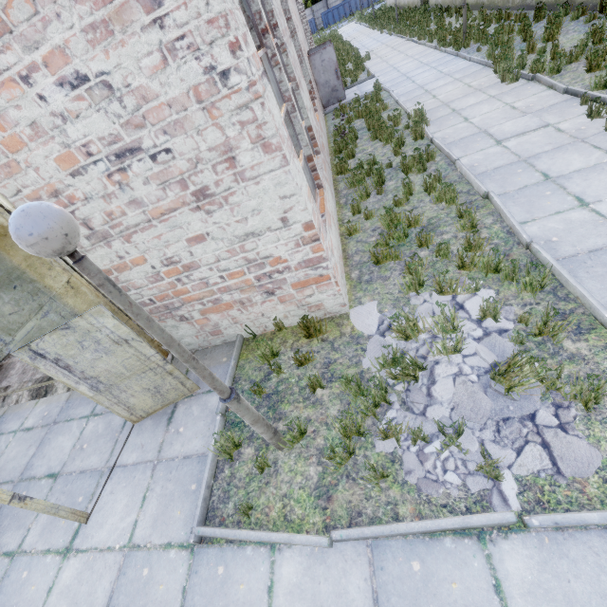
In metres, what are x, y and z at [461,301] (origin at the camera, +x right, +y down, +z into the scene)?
(2.27, -0.03, 4.36)

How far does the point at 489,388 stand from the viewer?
10.8 ft

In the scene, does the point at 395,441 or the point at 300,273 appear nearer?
the point at 395,441

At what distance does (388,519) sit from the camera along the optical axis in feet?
9.75

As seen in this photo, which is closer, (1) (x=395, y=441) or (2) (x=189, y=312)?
(1) (x=395, y=441)

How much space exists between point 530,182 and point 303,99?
5023 millimetres

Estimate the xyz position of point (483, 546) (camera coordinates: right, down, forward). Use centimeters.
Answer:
(154, 208, 260)

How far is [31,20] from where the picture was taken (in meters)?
2.62

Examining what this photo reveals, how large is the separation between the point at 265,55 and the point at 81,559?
7430 mm

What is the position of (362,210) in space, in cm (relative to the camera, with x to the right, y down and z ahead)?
(139, -220, 713)

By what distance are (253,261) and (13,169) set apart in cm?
293

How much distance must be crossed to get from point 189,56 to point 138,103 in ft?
2.32

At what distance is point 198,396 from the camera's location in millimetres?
5008

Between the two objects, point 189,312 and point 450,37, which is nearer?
point 189,312

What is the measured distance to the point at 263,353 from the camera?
4.74m

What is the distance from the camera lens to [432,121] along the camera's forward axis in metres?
9.11

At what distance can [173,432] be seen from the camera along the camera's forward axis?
4.70m

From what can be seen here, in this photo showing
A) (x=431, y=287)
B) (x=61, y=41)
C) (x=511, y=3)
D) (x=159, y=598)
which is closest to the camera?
(x=61, y=41)

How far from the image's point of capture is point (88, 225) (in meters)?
4.00

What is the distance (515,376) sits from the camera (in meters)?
3.14

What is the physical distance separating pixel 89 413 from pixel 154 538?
10.3 ft

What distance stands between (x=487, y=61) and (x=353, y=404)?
13.1 meters

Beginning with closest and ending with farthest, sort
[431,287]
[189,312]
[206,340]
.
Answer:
[431,287] → [189,312] → [206,340]
